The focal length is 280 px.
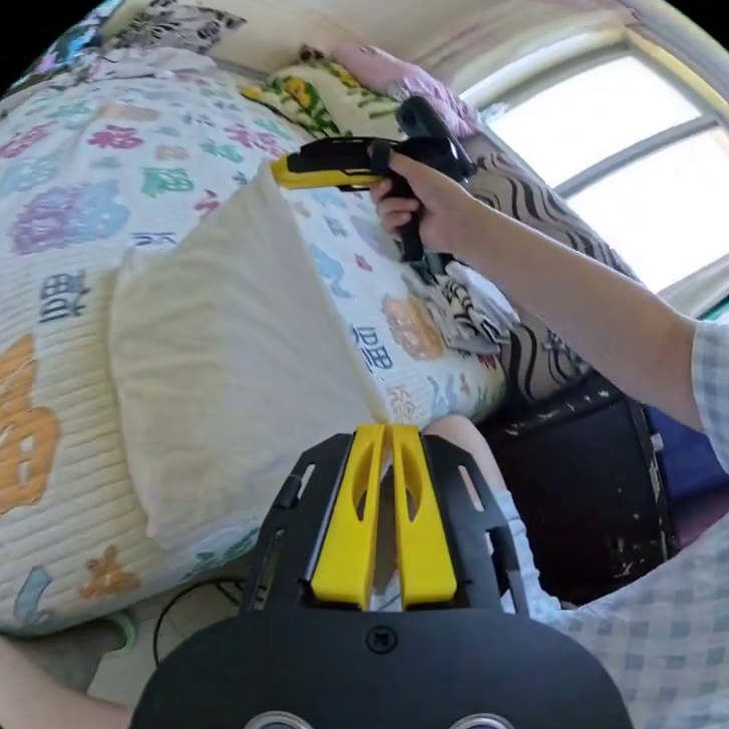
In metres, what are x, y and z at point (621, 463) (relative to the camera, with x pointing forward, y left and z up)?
(0.518, -0.682, -0.230)

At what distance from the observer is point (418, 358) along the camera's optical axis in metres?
0.600

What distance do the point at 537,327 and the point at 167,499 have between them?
1.143 m

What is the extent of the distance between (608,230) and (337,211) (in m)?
1.487

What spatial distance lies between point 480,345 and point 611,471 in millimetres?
533

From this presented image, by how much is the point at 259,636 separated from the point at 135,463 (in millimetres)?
252

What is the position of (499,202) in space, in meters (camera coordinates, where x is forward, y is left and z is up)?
(1.024, -0.545, 0.713)

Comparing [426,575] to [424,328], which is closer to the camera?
[426,575]

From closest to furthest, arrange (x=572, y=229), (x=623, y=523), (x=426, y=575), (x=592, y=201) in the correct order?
(x=426, y=575) < (x=623, y=523) < (x=572, y=229) < (x=592, y=201)

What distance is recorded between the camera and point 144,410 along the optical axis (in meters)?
0.227

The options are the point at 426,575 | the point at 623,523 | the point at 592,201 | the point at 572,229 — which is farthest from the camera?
the point at 592,201

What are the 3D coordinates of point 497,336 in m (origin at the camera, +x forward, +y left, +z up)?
(0.806, -0.403, 0.097)

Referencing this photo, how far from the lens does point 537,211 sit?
94.2cm

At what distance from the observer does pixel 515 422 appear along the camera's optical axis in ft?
2.448

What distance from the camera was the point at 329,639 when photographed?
3.7 cm

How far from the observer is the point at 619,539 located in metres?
0.500

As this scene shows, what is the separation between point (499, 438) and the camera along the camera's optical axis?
0.761 meters

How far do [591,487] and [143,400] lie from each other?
96.9cm

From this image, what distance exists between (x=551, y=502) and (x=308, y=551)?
35.10 inches

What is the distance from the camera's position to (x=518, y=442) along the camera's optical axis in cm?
71.6

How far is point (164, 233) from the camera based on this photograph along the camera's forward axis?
345mm

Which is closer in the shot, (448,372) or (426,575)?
(426,575)

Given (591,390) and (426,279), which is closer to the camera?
(591,390)
